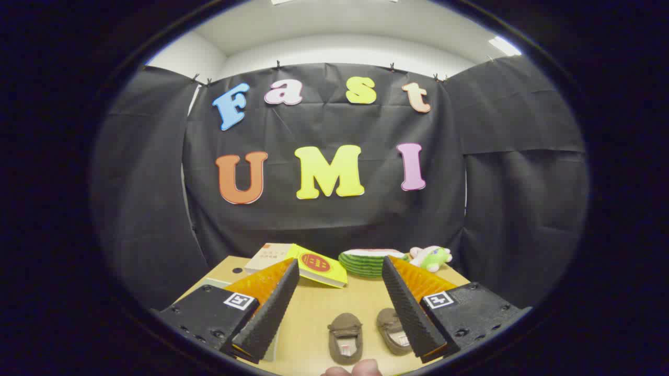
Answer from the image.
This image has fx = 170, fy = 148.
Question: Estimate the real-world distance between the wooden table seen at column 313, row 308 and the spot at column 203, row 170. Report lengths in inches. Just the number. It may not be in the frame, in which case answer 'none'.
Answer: 41.0

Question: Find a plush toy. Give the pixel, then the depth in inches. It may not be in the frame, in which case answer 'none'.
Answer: column 431, row 257, 23.4 inches

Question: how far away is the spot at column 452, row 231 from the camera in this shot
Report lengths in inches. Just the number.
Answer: 37.6

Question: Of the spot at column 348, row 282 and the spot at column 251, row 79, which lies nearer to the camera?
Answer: spot at column 348, row 282

